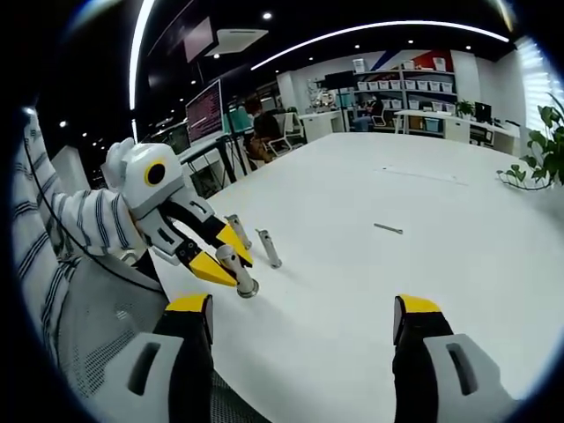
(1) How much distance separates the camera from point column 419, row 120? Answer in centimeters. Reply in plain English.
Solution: It's about 347.7 cm away.
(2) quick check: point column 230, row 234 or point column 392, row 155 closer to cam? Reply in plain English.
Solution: Going with point column 230, row 234.
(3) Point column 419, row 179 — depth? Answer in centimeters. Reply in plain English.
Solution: It's about 39.9 cm away.
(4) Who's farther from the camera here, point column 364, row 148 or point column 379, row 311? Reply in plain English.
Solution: Looks like point column 364, row 148.
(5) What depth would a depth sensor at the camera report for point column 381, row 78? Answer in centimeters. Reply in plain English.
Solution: Approximately 363.2 cm.
